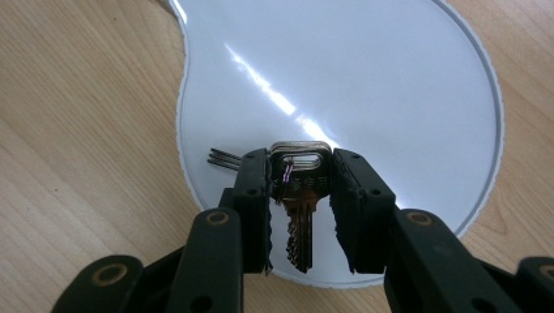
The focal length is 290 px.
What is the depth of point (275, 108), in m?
0.148
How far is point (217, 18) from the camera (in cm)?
14.7
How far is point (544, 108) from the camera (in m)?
0.159
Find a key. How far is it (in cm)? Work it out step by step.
Location: (298, 158)
Edge pixels: (301, 142), (301, 270)
Size in the image = 270 - 142 = 128 px
True size ≈ 4.7 cm
Distance from the camera = focal length · true size / size in the image = 290 · 4.7 / 128 = 10.6 cm
